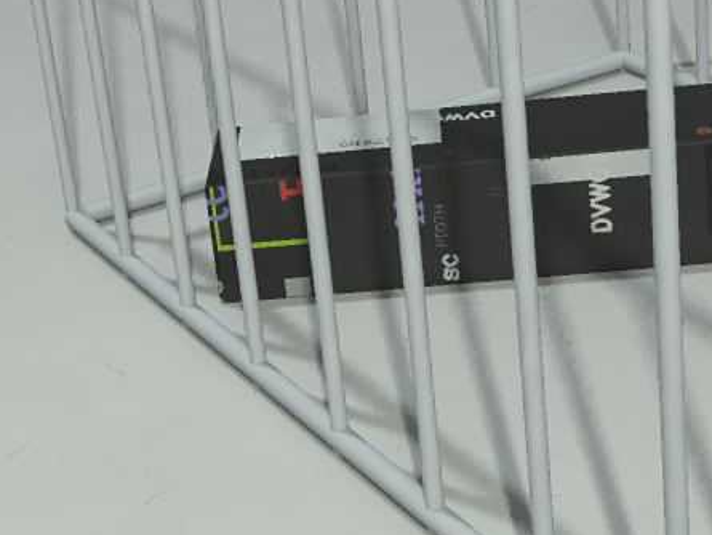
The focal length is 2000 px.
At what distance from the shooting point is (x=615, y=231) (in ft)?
1.883

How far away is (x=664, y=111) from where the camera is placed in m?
0.331

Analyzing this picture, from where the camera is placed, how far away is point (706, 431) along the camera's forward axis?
0.491 metres

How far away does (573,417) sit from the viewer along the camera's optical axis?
0.504 metres

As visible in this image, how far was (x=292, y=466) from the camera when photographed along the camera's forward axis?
1.623 feet

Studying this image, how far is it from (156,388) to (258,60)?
0.277 m

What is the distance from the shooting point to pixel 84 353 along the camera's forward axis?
22.24 inches

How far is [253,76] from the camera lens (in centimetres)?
77.5

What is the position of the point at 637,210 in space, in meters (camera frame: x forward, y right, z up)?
(0.571, 0.080, 0.016)

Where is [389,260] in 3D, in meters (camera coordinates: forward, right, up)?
(0.579, 0.010, 0.002)

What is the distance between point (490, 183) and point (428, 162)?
1.9 centimetres

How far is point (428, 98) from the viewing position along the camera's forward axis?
2.398ft

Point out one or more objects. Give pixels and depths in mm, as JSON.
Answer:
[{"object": "box", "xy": [581, 186], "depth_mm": 569}]

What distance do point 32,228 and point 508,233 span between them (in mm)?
170

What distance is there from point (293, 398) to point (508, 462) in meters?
0.060
